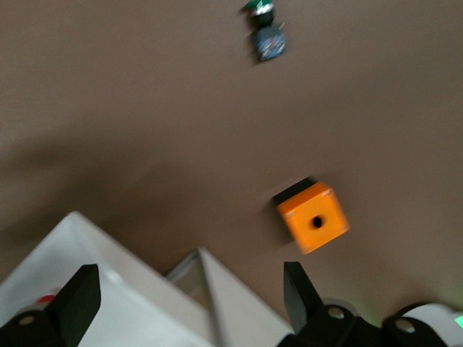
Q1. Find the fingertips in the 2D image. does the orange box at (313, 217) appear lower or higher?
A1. The orange box at (313, 217) is higher in the 2D image.

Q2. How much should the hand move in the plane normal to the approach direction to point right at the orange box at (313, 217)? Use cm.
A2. To center the orange box at (313, 217) on the tool axis, the gripper moves 16.2 centimetres right and 6.7 centimetres down.

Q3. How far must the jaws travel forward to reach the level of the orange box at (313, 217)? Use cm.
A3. Measured along the approach axis, the fingertips are short of the orange box at (313, 217) by 28.6 centimetres.

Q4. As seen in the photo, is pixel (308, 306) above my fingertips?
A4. No.

